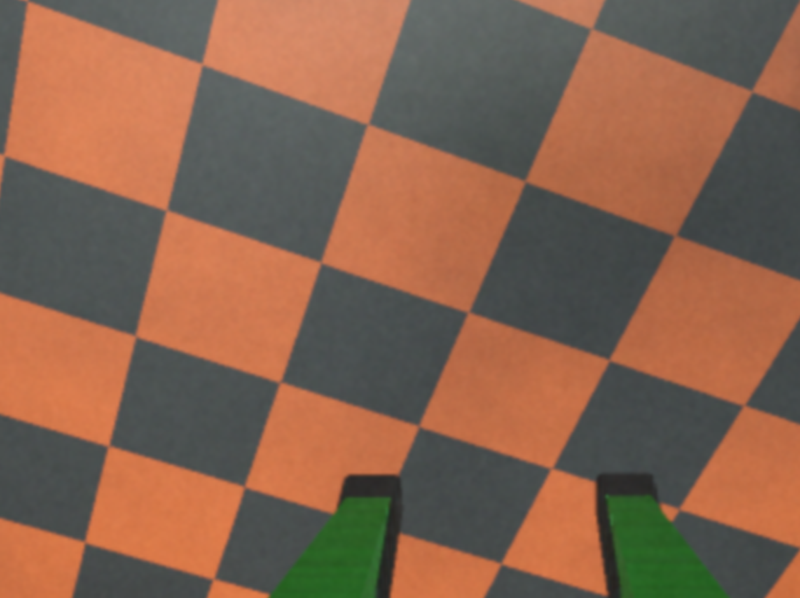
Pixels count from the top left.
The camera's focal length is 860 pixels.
From the fingertips, the distance to the point at (x=709, y=337) comes to 6.8 centimetres.
